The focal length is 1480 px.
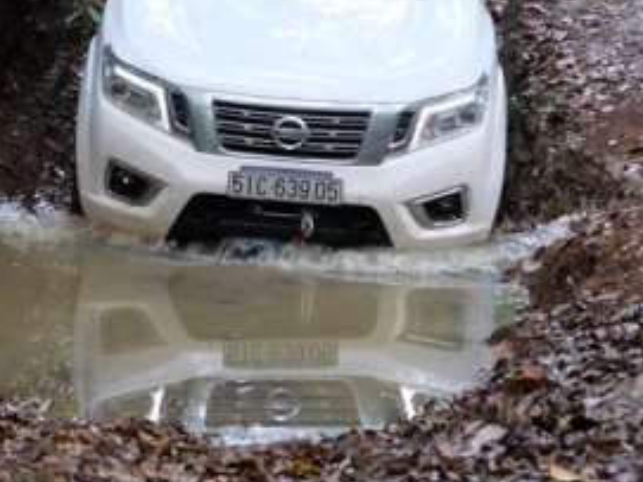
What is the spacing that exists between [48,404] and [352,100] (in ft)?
7.10

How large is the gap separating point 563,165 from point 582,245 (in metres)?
1.50

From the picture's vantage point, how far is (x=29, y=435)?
17.8ft

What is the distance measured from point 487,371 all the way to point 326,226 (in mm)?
1284

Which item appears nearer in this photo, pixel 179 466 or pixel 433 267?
pixel 179 466

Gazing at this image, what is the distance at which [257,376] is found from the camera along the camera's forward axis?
624 cm

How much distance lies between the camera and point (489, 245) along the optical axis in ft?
25.1

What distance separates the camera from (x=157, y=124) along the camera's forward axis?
7104 mm

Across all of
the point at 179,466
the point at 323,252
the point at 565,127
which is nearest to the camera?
the point at 179,466

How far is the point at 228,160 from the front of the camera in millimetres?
7055

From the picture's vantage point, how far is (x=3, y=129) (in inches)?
365

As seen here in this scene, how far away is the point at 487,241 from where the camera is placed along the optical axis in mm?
7636

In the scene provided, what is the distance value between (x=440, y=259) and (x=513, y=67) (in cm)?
367

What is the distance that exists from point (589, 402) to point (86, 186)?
2901 millimetres

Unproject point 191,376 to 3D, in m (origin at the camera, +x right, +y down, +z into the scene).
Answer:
(-0.54, 0.56, 6.20)

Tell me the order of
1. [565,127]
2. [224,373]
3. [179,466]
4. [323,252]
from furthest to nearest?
[565,127]
[323,252]
[224,373]
[179,466]

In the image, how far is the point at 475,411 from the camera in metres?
5.77

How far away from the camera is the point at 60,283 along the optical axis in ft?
23.3

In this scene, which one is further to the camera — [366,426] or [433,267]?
[433,267]

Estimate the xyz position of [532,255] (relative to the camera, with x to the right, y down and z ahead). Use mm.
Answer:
(1044, 63, 7617)

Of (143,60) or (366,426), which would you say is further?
(143,60)

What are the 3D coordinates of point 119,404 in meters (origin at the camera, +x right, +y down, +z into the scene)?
(-0.80, 0.65, 5.91)

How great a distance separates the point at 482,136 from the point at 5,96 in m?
3.69
